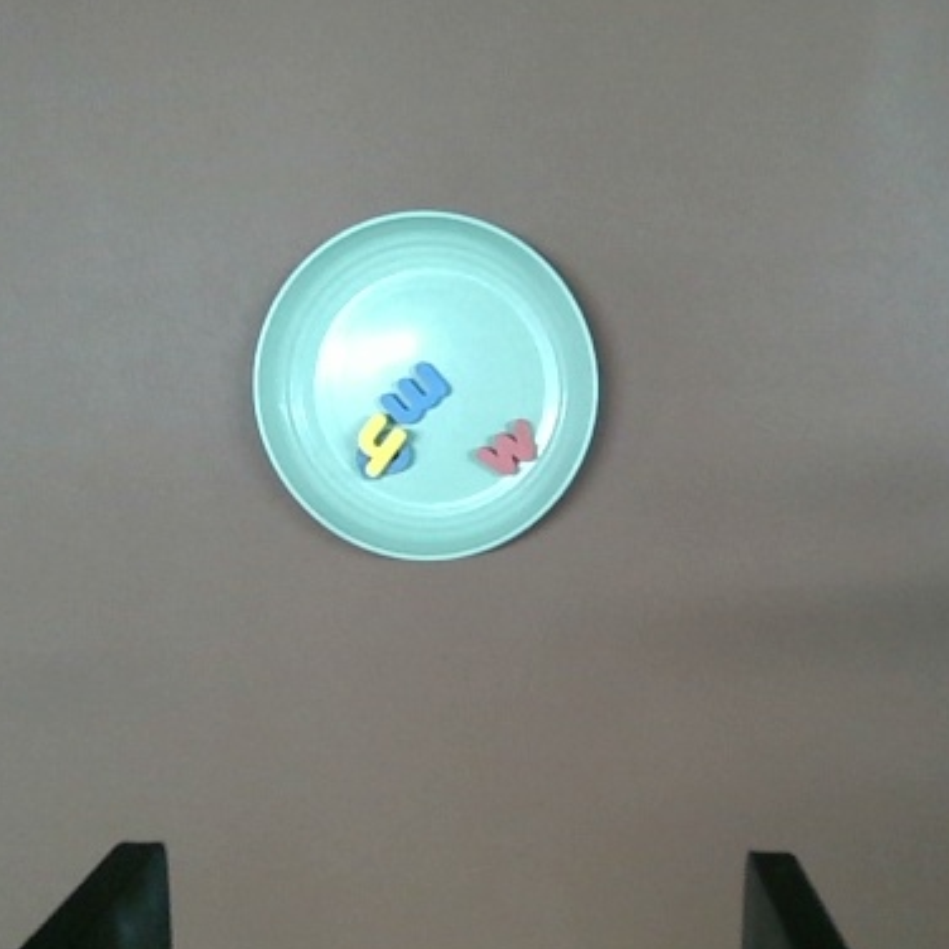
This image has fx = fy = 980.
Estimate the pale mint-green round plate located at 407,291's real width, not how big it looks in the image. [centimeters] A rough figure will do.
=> 20 cm
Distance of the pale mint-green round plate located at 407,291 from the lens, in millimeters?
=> 575 mm
